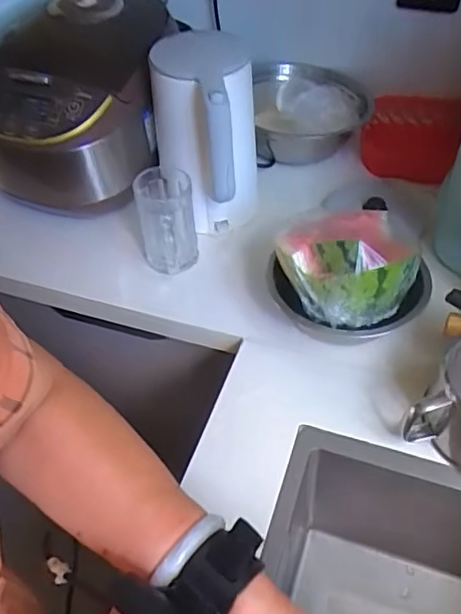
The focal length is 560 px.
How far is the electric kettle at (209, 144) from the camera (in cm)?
77.9
